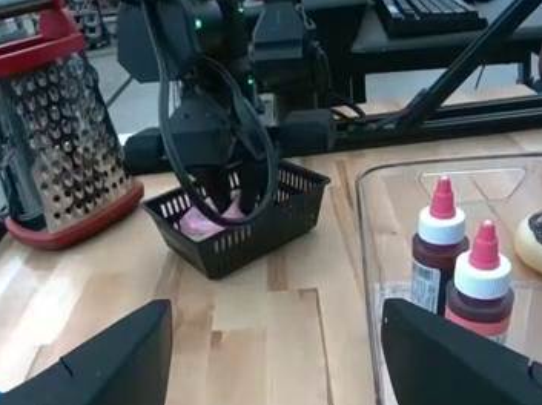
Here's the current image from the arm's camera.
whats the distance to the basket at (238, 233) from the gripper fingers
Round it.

33 centimeters

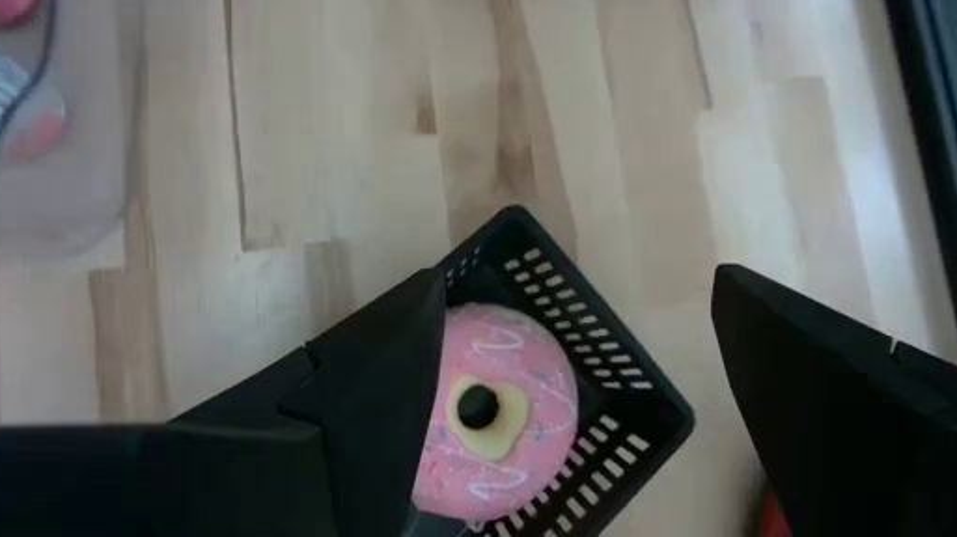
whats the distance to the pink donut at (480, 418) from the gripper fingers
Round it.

16 centimeters

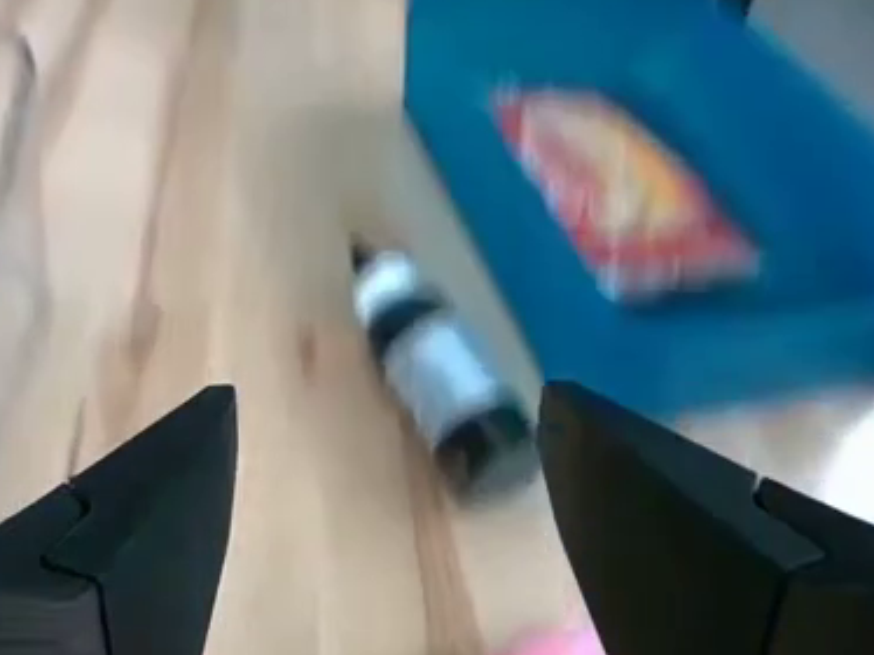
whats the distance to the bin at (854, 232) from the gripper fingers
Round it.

34 centimeters

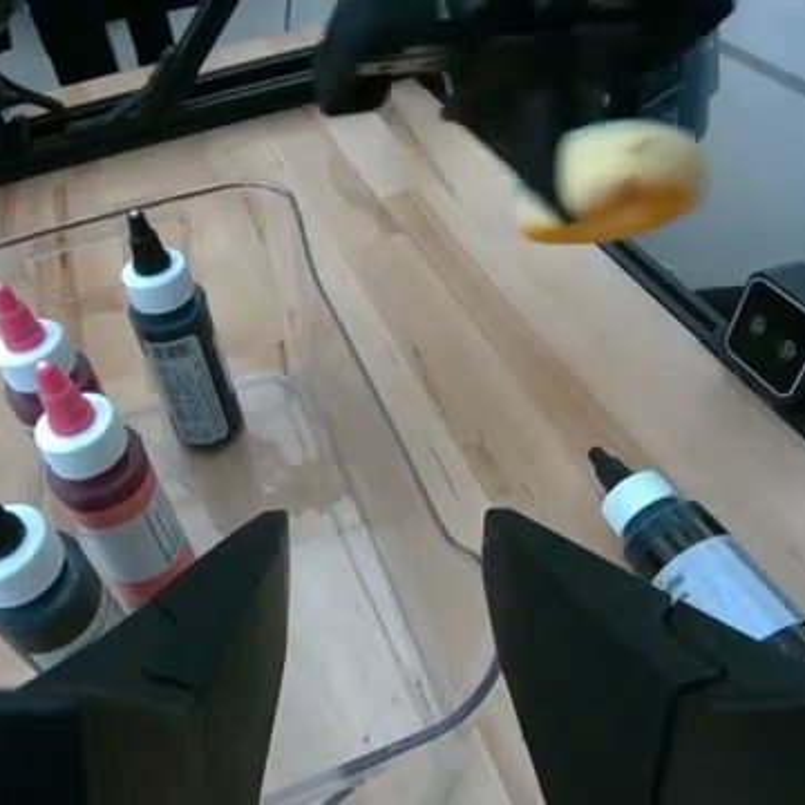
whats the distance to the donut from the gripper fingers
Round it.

23 centimeters

